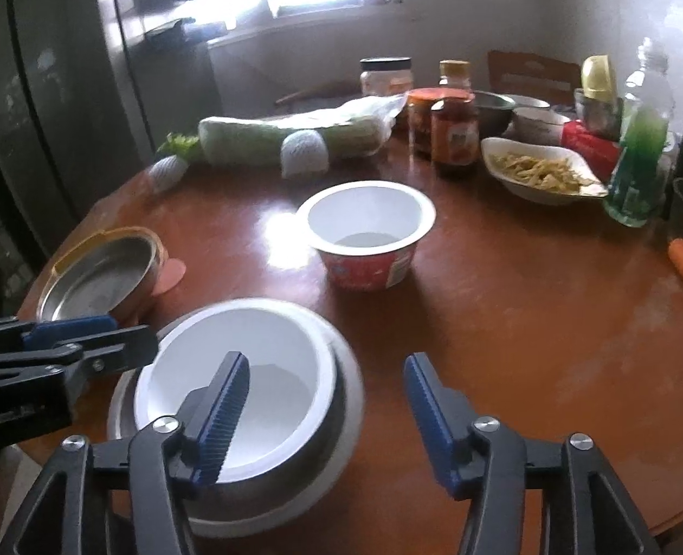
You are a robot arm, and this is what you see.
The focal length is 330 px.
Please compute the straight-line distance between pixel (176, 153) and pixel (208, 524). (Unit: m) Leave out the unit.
0.541

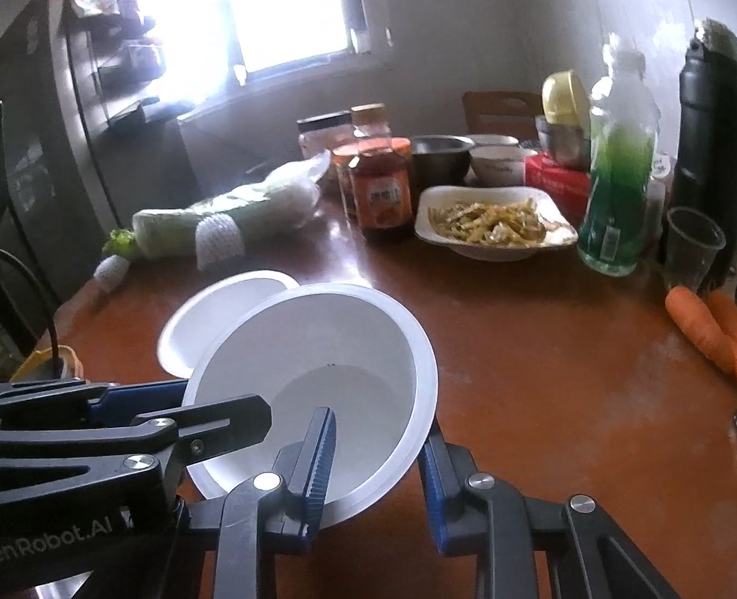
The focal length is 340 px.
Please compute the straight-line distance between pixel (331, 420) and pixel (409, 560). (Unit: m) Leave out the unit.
0.088

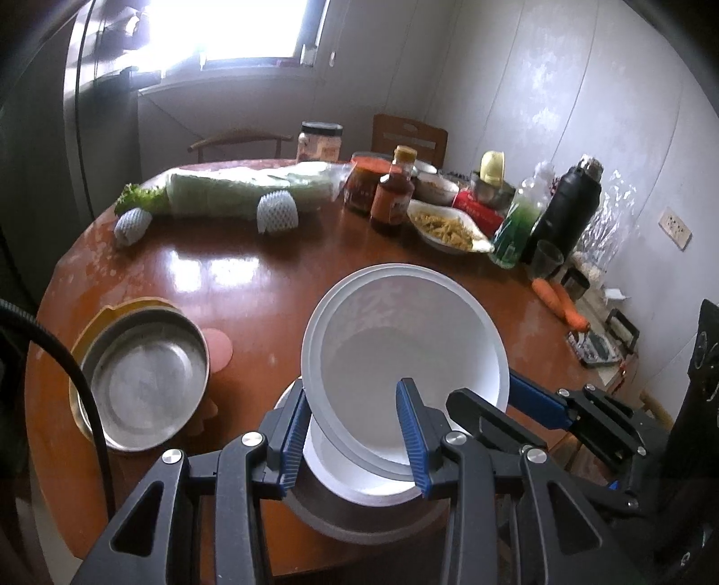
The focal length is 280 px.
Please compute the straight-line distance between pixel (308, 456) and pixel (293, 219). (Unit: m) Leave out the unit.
0.320

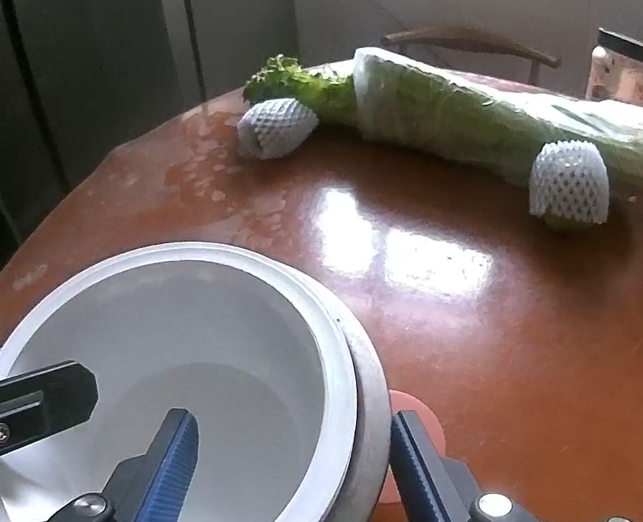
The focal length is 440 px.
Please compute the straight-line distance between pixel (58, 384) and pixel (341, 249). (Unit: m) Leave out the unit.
0.207

